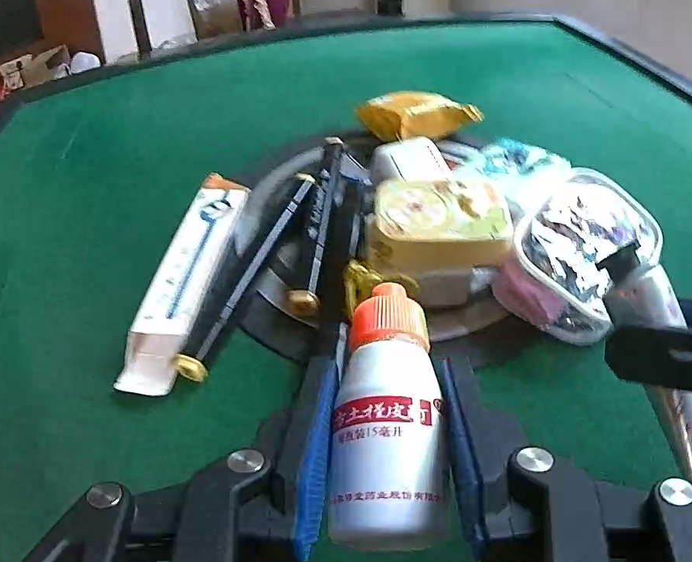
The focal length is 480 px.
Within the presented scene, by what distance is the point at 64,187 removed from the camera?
1.098 ft

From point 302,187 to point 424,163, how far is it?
7.5 centimetres

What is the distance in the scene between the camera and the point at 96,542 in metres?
0.058

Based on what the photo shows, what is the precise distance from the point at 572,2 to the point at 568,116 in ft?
4.321

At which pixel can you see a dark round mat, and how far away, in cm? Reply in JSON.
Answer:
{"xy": [276, 321], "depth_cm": 22.7}

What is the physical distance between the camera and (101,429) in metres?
0.188

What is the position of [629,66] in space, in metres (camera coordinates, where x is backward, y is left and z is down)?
(-0.479, -0.357, -0.269)

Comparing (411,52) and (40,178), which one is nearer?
(40,178)

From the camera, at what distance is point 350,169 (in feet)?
1.031

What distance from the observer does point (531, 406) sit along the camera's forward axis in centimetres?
18.6

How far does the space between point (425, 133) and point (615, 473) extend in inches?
10.00

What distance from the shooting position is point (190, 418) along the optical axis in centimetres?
19.3

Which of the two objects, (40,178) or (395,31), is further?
(395,31)

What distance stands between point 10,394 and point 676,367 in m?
0.284

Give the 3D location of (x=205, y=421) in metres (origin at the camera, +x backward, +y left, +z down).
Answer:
(-0.191, 0.060, 0.060)

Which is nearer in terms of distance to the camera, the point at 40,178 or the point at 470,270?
the point at 470,270

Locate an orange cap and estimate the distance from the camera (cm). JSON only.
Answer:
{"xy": [390, 320], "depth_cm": 11.2}

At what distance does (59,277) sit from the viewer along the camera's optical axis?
0.259m

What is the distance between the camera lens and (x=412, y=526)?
8.1 centimetres
